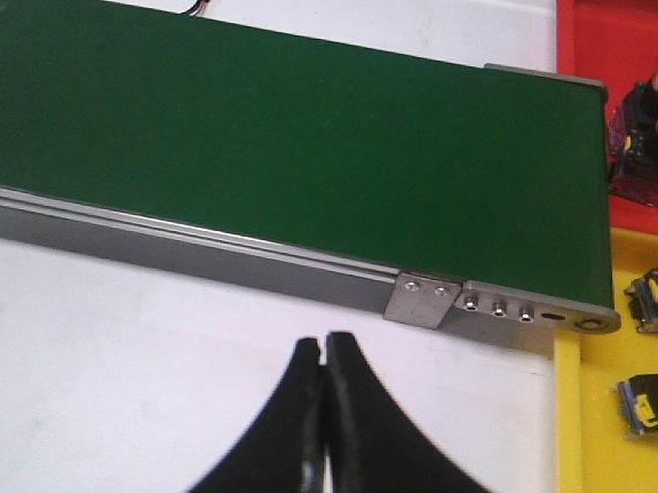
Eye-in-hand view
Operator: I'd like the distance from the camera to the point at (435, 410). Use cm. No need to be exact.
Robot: The camera is 33 cm from the point at (435, 410).
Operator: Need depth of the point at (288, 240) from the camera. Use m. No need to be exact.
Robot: About 0.30 m.
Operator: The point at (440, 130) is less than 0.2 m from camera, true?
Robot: no
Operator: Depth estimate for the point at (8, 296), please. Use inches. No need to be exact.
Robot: 14 in, roughly.
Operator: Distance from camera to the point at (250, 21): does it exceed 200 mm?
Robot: yes
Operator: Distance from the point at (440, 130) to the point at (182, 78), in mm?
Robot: Best guess: 158 mm.
